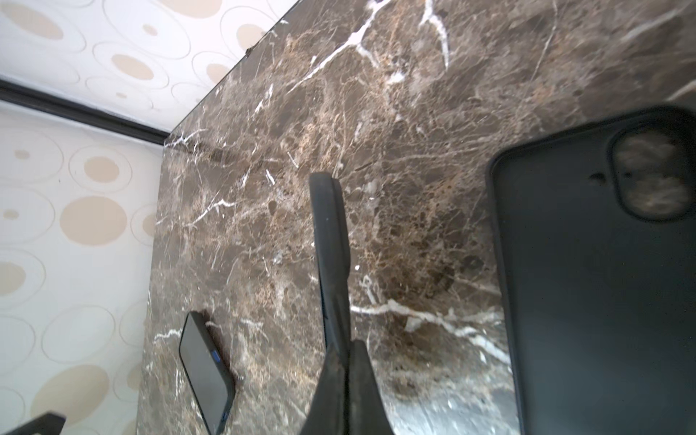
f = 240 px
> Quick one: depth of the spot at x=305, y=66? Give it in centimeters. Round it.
26 cm.
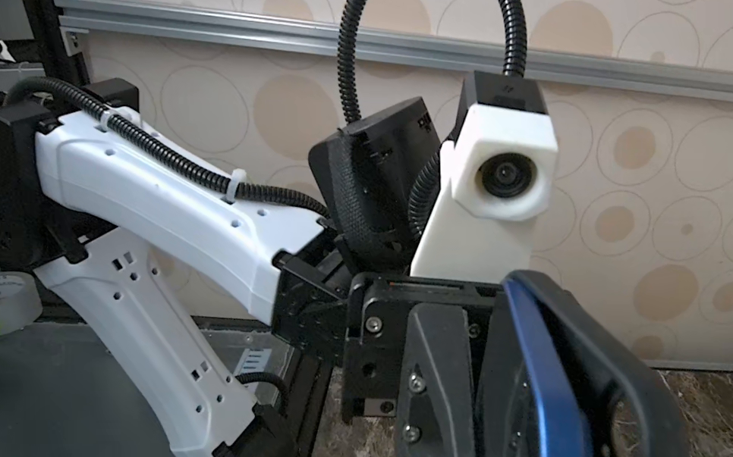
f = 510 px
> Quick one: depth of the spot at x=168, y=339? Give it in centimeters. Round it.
46 cm.
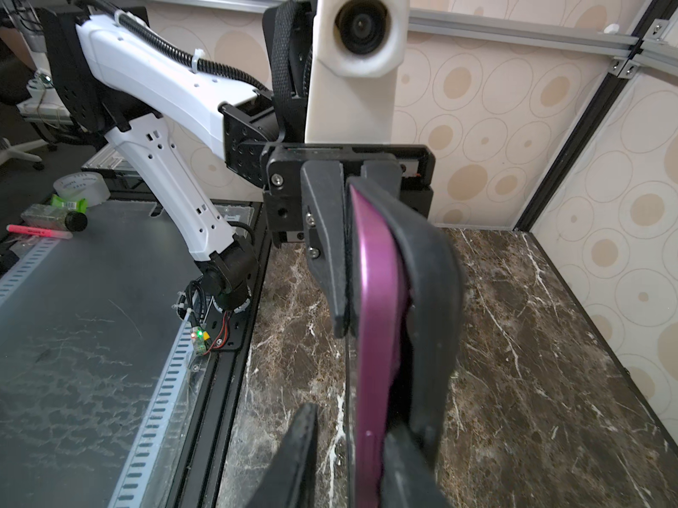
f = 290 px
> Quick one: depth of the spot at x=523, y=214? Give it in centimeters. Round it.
82 cm.
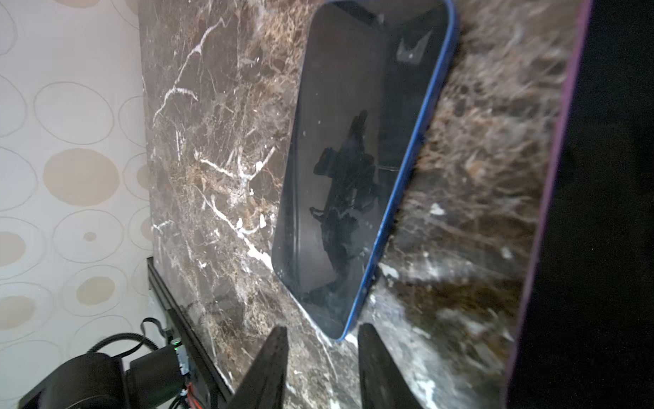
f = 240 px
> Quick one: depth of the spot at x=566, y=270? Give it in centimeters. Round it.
6 cm.
